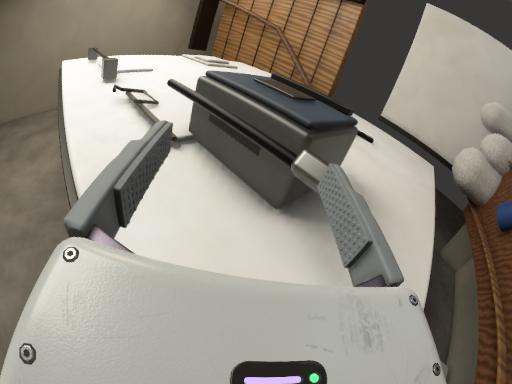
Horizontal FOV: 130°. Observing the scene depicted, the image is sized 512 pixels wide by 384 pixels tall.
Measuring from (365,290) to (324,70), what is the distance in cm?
202.1

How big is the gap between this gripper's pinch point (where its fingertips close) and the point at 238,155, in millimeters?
244

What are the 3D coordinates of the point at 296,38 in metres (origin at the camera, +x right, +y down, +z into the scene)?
(0.374, -1.417, 1.736)

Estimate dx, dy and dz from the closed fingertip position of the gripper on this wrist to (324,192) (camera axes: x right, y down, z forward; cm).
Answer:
(4.9, 2.3, 0.2)

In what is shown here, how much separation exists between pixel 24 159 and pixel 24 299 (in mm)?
1233

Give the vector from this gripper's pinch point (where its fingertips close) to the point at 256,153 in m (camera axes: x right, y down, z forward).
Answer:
(0.004, -0.038, 0.208)

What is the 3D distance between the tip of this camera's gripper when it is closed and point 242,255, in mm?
169

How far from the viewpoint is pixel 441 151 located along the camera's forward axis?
125.9 cm

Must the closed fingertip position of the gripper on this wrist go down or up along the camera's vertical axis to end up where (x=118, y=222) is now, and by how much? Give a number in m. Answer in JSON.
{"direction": "down", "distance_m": 0.036}

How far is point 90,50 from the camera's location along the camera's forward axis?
0.88 metres

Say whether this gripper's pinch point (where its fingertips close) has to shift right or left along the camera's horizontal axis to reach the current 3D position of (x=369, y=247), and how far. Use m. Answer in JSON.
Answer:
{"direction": "right", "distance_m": 0.057}

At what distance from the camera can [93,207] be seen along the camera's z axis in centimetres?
6.2

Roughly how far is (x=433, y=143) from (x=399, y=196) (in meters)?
1.20

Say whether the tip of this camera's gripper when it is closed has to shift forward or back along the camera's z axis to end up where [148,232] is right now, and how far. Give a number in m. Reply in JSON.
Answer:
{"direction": "forward", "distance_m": 0.116}

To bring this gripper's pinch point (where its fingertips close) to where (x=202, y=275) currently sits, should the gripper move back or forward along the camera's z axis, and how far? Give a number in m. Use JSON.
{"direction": "back", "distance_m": 0.098}

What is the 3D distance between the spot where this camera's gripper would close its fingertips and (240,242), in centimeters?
17.5

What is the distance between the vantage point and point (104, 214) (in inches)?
2.71

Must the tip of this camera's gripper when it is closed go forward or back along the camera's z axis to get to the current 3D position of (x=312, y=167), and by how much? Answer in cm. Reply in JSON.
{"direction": "forward", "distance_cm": 7.5}

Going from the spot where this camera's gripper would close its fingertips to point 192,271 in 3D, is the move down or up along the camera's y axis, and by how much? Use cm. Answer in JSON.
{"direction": "down", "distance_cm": 4.1}

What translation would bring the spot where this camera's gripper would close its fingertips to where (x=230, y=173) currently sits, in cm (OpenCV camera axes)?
(-4.3, -1.1, 26.8)
